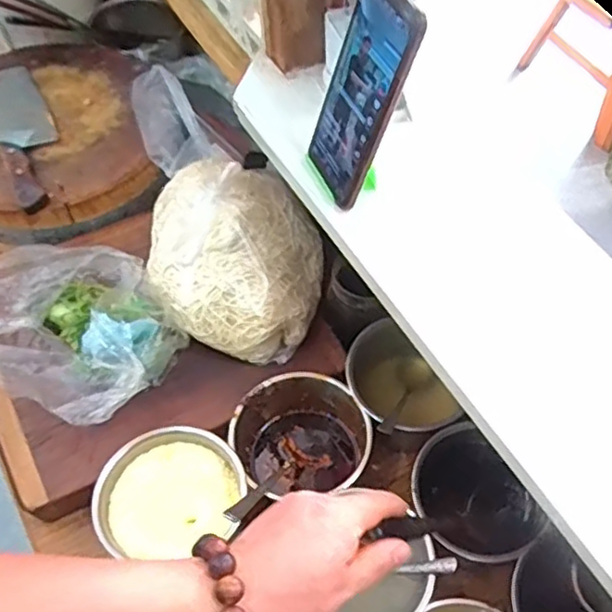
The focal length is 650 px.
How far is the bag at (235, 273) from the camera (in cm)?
71.4
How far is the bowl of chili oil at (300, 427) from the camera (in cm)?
66.4
